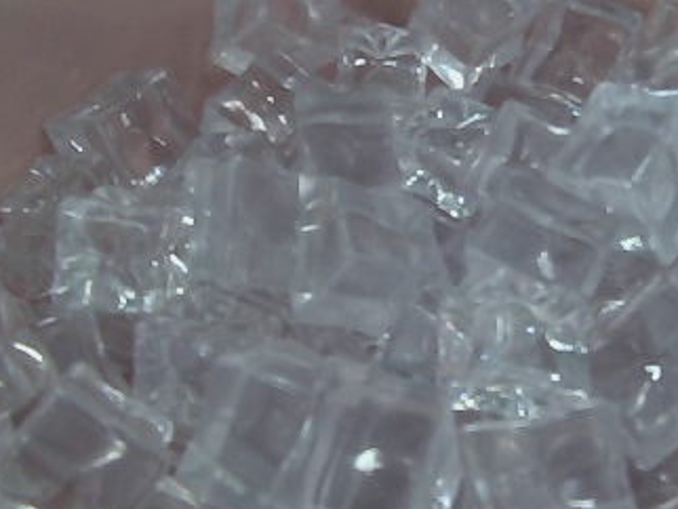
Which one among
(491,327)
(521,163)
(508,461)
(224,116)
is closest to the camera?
(508,461)

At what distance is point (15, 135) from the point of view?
204mm

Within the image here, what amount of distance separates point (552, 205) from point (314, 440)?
0.06 m

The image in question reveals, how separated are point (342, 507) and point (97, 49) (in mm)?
124

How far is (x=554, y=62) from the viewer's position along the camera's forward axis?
0.21 meters

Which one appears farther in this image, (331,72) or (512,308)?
(331,72)

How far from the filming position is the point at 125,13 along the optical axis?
0.22 metres

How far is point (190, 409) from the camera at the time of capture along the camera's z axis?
0.510 ft

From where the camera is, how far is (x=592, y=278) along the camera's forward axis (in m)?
0.17

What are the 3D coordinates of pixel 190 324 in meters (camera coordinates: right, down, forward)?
(-0.025, 0.012, 0.167)

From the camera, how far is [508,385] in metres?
0.15

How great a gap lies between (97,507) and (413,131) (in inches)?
3.79

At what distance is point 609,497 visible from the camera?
0.442ft

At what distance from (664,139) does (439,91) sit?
0.184 feet

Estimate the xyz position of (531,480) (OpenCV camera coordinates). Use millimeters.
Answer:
(27, 32, 136)

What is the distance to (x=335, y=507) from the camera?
0.14 m

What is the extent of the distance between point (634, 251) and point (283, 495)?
0.07 meters

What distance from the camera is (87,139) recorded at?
206 mm

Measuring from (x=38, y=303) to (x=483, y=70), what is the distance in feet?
0.34

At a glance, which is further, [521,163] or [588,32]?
[588,32]

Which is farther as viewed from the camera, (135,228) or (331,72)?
(331,72)

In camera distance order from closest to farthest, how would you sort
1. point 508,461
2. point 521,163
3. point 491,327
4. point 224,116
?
point 508,461
point 491,327
point 521,163
point 224,116

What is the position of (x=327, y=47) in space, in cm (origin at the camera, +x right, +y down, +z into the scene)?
(-0.3, -4.7, 22.1)
